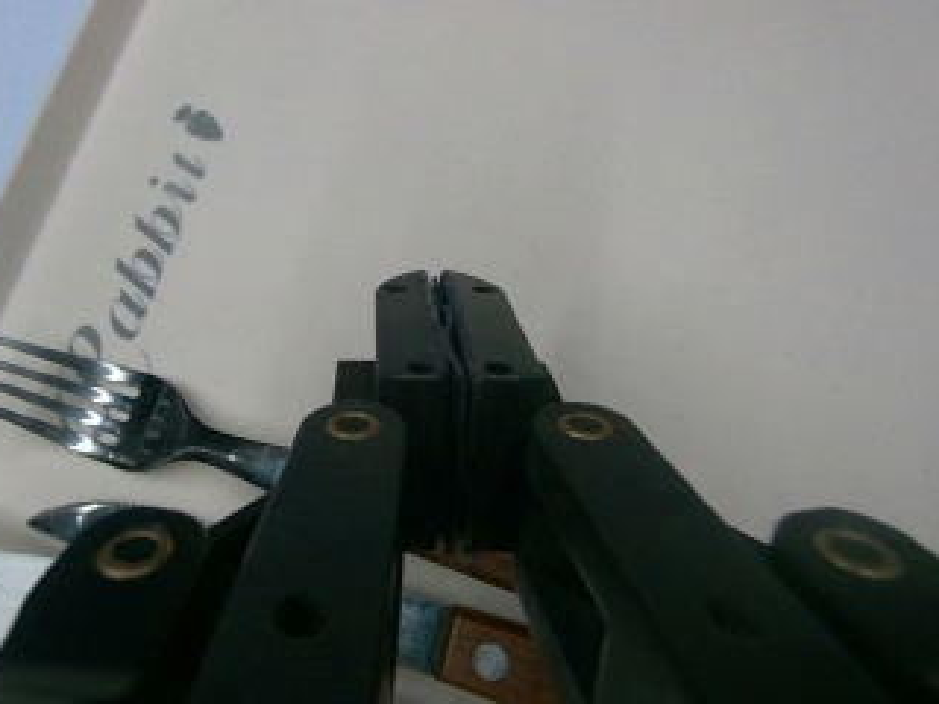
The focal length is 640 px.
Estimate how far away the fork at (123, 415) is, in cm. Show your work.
Real size ≈ 2.3 cm
Endpoints: (108, 461), (138, 372)
Size in the image = √((138 − 108)² + (461 − 372)²) = 94 px
Depth = focal length × real size ÷ size in the image = 640 × 2.3 ÷ 94 = 15.7 cm
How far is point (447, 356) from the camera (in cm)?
8.8
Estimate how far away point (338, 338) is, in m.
0.150
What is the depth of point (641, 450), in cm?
7.2
